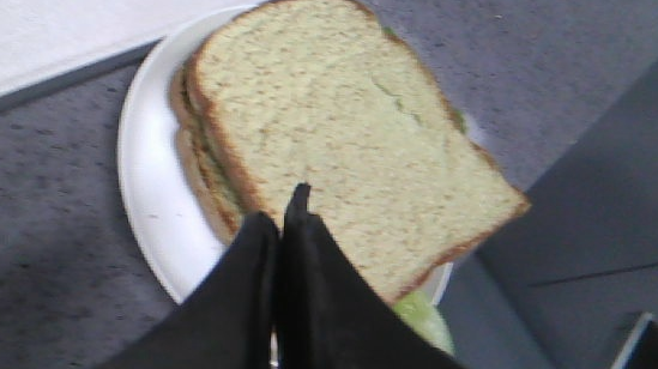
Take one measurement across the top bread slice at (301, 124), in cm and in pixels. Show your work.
Real size ~ 14.1 cm
Edges: (226, 25), (421, 280)
Apparent size = sqrt((421 - 226)**2 + (280 - 25)**2) = 321 px
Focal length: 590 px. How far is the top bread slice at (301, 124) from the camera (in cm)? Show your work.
Depth = focal length * real size / apparent size = 590 * 14.1 / 321 = 25.9 cm
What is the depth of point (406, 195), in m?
0.26
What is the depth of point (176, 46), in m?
0.29
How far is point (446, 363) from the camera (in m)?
0.07
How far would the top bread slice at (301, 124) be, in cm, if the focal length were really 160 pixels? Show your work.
Depth = focal length * real size / apparent size = 160 * 14.1 / 321 = 7.0 cm
